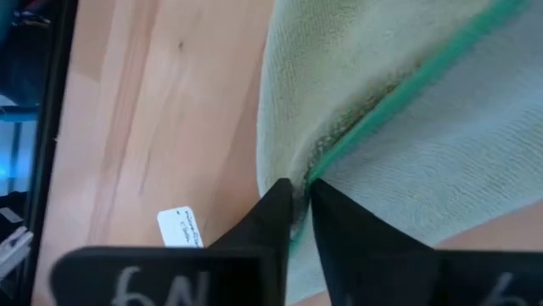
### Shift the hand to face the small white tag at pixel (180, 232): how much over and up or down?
Left: 3.3 inches and down: 3.2 inches

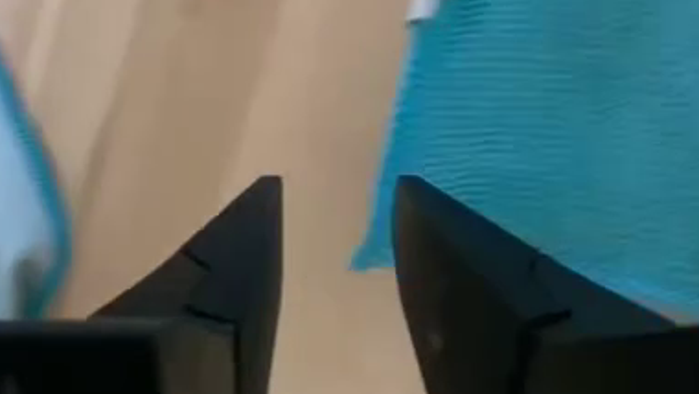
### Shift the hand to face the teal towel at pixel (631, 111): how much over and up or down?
Right: 2.5 inches and up: 0.5 inches

